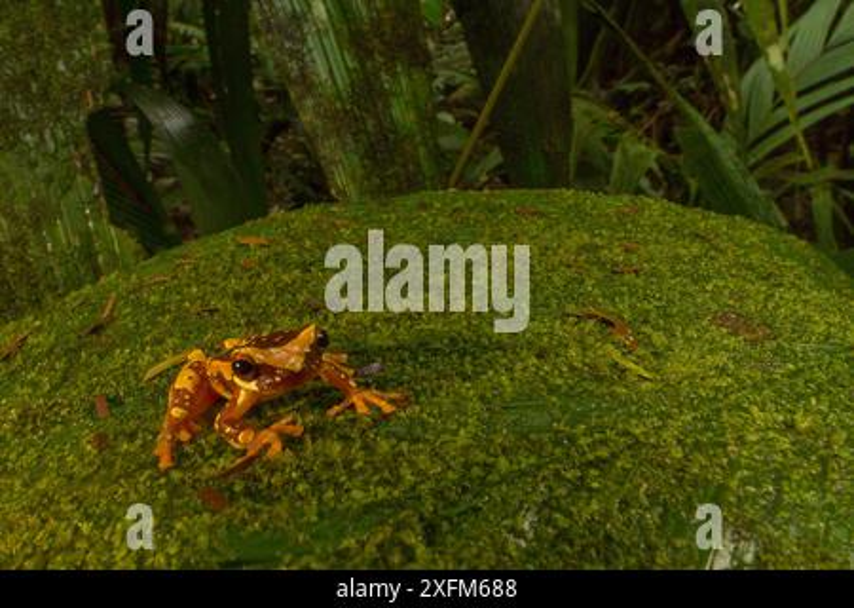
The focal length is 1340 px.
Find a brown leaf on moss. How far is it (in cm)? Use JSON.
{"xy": [742, 327], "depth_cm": 33.9}
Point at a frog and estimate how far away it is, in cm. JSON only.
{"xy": [257, 386], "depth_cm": 28.2}
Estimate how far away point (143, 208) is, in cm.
44.1
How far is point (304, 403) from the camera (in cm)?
29.7
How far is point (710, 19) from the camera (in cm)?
41.2
